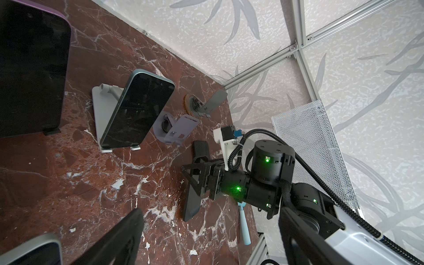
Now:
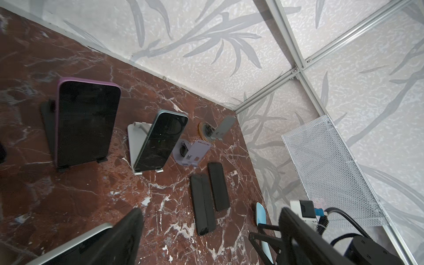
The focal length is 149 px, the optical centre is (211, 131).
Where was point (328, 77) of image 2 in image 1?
[326, 59]
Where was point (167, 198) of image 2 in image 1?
[145, 180]
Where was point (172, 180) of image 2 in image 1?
[152, 159]
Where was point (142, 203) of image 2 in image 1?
[113, 186]
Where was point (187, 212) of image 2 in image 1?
[168, 195]
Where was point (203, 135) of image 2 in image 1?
[189, 109]
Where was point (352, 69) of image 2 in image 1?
[351, 54]
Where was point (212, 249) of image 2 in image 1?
[194, 231]
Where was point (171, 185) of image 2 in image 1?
[150, 165]
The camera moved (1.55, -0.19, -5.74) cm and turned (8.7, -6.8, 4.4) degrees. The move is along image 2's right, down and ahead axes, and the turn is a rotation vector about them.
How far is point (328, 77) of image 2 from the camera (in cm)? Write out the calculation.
In image 1: (326, 59)
Lens distortion: small, but non-square pixels can throw off triangulation
Estimated depth: about 64.7 cm
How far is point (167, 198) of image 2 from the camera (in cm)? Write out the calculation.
In image 1: (145, 180)
Lens distortion: small, but non-square pixels can throw off triangulation
Estimated depth: about 36.7 cm
